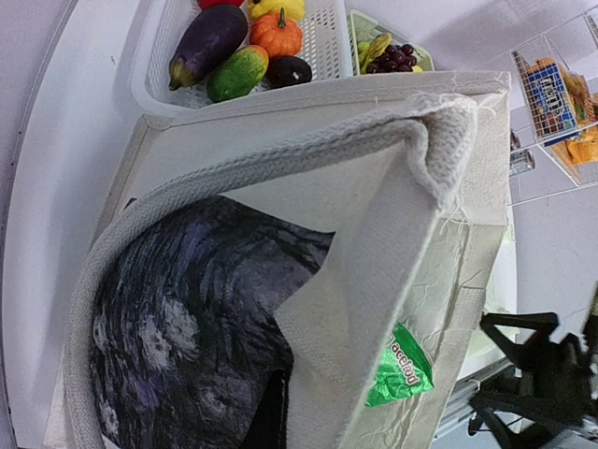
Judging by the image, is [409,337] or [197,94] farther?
[197,94]

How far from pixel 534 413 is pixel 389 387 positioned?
0.371ft

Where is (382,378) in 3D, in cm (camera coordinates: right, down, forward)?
(6.9, 11.8, 20.9)

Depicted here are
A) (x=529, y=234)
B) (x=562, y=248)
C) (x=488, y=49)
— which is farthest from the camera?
(x=529, y=234)

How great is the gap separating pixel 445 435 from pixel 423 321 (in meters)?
0.52

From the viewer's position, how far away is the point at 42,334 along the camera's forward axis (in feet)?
0.88

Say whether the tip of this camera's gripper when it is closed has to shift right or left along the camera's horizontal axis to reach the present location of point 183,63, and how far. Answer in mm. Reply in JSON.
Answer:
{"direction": "left", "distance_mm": 131}

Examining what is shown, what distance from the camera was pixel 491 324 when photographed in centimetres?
24.4

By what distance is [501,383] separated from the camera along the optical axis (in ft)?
1.98

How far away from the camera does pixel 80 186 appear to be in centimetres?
31.6

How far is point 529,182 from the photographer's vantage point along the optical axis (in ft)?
2.51

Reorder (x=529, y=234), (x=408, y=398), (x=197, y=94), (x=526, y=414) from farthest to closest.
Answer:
(x=529, y=234) > (x=197, y=94) > (x=408, y=398) > (x=526, y=414)

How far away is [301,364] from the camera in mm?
90

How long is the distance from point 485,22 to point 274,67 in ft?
1.60

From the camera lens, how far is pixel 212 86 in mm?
376

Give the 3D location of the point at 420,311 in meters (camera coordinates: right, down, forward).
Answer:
(0.108, 0.076, 0.242)

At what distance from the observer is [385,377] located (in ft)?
0.69

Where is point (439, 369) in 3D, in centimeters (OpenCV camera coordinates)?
(12.7, 12.8, 23.0)

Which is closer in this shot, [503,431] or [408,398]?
[503,431]

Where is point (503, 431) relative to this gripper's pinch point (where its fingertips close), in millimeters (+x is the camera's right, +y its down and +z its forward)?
(158, 105, 69)

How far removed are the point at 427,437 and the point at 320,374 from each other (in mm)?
226

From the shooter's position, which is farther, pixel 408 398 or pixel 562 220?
pixel 562 220

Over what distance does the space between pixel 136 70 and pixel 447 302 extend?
17.63 inches

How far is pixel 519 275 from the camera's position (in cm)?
77.1

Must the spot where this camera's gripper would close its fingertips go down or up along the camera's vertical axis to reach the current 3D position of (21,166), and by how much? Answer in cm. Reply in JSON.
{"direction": "up", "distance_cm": 11.5}

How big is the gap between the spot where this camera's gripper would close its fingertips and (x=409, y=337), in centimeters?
17.1

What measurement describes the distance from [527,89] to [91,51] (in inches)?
26.87
